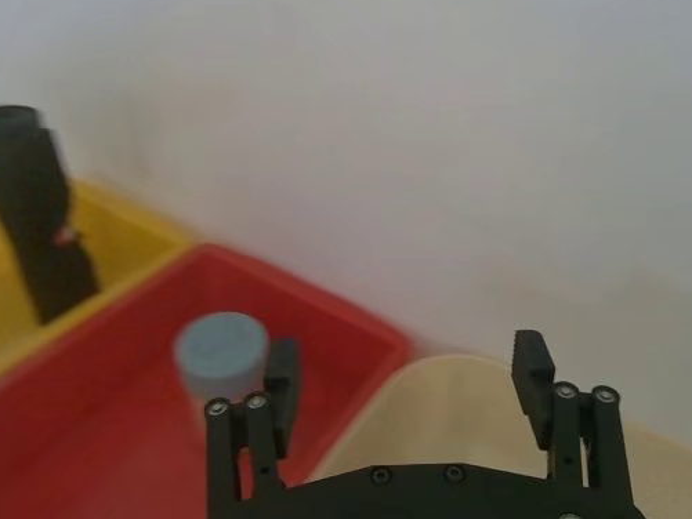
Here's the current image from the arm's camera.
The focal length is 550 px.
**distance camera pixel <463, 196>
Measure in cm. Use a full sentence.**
The depth at pixel <463, 196> is 28.2 cm.

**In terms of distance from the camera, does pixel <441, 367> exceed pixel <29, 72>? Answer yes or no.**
No.

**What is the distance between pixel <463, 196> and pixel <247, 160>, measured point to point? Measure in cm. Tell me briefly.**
Straight-line distance, pixel <463, 196> to pixel <247, 160>: 15.2 cm.

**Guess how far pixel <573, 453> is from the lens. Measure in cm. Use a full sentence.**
The depth of pixel <573, 453> is 13.1 cm.

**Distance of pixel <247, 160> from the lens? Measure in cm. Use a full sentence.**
Relative to the camera, pixel <247, 160> sits at a depth of 36.1 cm.

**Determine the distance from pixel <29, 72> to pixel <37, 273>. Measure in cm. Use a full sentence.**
Pixel <37, 273> lies at a distance from pixel <29, 72> of about 18.1 cm.

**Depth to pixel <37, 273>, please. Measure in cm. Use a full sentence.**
The depth at pixel <37, 273> is 39.2 cm.

